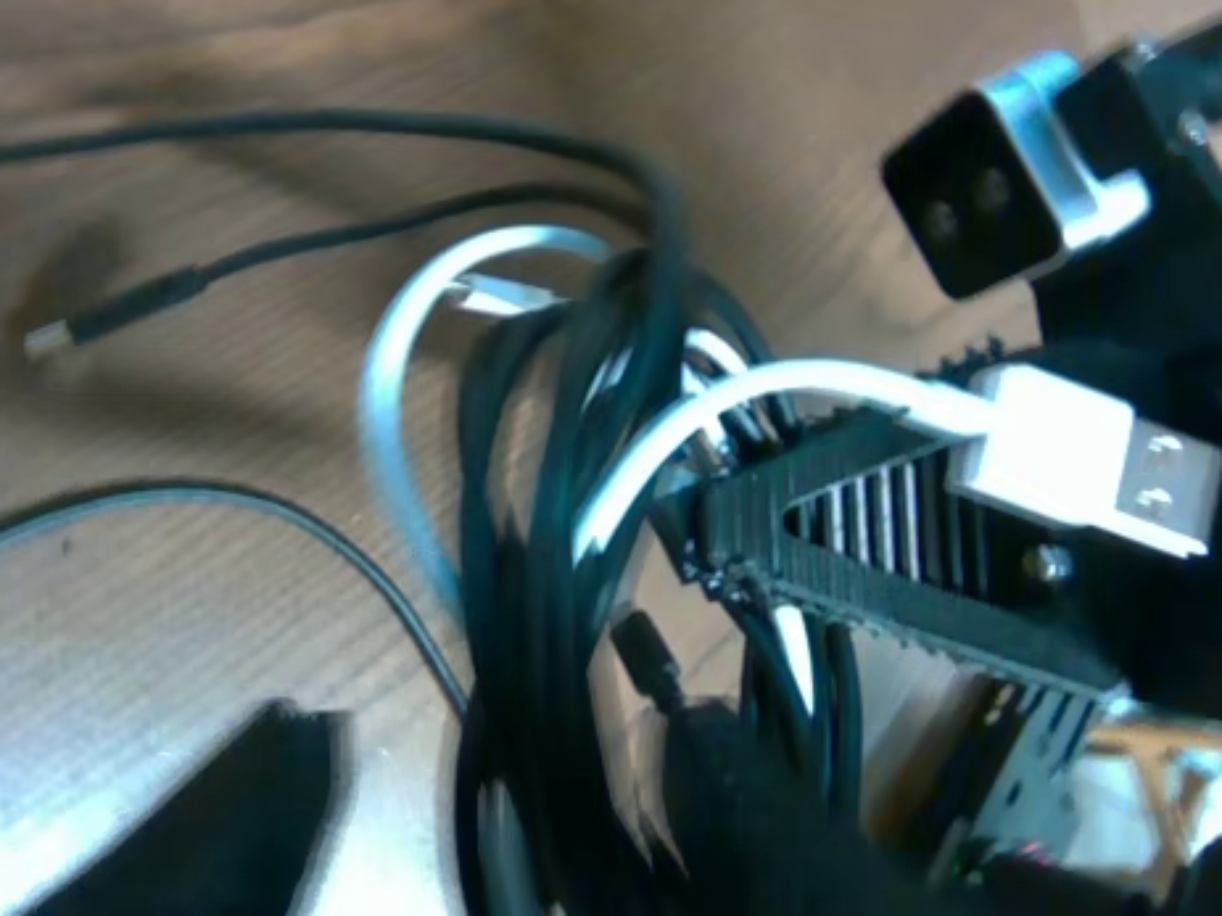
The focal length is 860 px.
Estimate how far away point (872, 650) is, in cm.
38.9
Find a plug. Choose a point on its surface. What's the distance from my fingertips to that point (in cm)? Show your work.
Where the fingertips would meet: pixel (486, 746), depth ≈ 9.5 cm
Plug: pixel (1072, 465), depth ≈ 14.5 cm
Forward = object depth - fingertip depth = 14.5 - 9.5 = 5.0 cm
Right of the fingertips ≈ 10.0 cm
Down from the fingertips ≈ -3.0 cm
Straight-line distance = √(forward² + right² + down²) = √(5.0² + 10.0² + (-3.0)²) = 11.6 cm
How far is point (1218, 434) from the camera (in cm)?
15.0
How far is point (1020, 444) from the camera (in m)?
0.15
